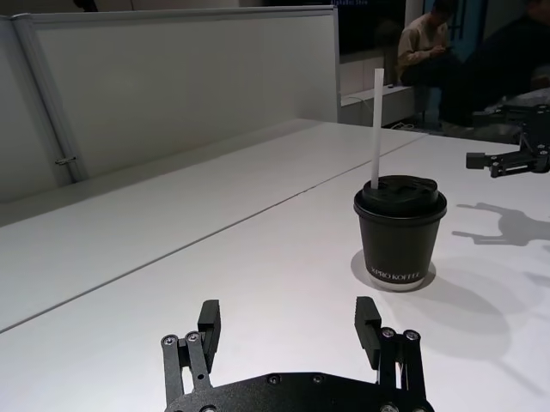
Question: The spot at pixel (37, 120): less than 49 centimeters from camera?
Answer: no

Question: Range to the spot at pixel (194, 118)? Give it in centimetres.
Answer: 100.7

Question: How far does the spot at pixel (147, 38) sit from the spot at pixel (470, 354)? Give it in centimetres.
Answer: 93.2

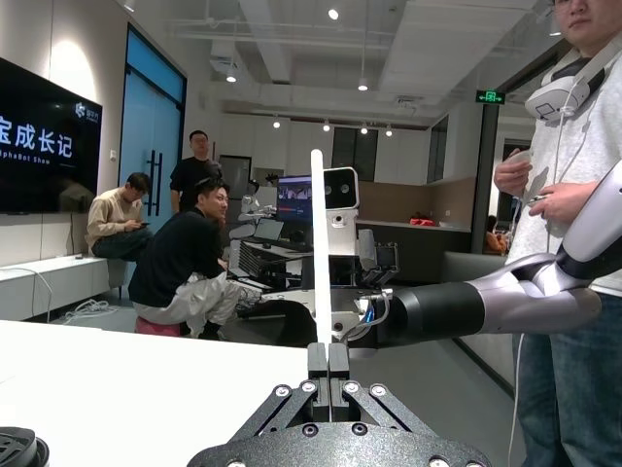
Question: The spot at pixel (393, 122): less than 300 centimeters from camera?
Answer: no

Question: Range to the spot at pixel (123, 126)? Give it in centimetres.
Answer: 344.0

Question: How far does the spot at pixel (248, 133) sit from the spot at pixel (99, 22)? Give it in centimetres.
Answer: 306.6

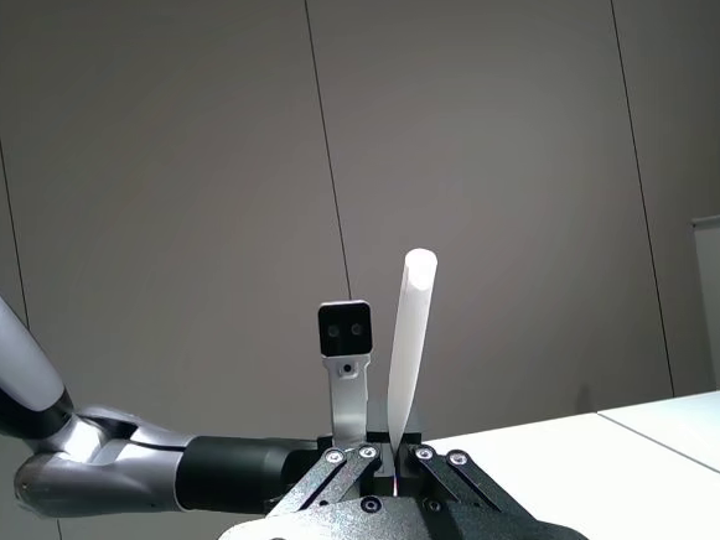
Question: The spot at pixel (376, 217): less than 80 centimeters from camera?
Answer: no

Question: Range to the spot at pixel (107, 166)? Give it in centimetres.
Answer: 153.4

Question: How far does the spot at pixel (498, 358) sit from the spot at pixel (460, 361)? Give it in centimetres.
Answer: 12.7

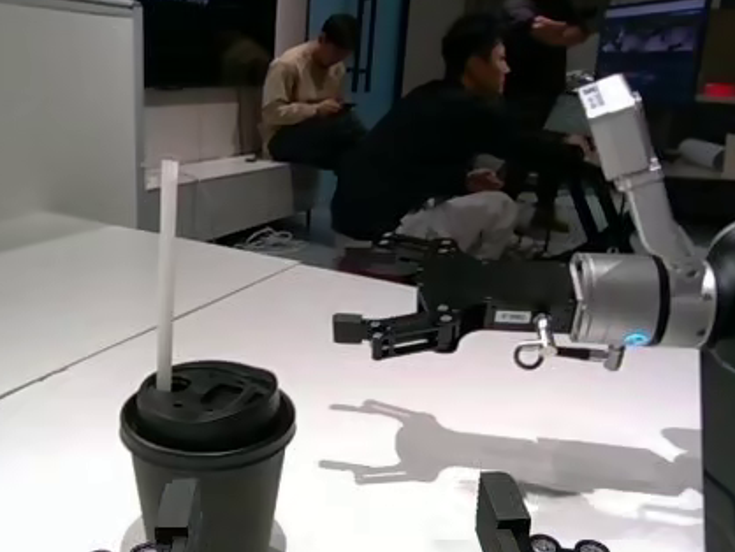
Question: The spot at pixel (109, 350): less than 160 centimeters from camera?
Answer: yes

Question: Range to the spot at pixel (589, 371)? Give it in centimetres.
Answer: 73.8

Question: How far does the spot at pixel (581, 282) sit from the spot at pixel (589, 371)? Give it in centimetres.
Answer: 31.4

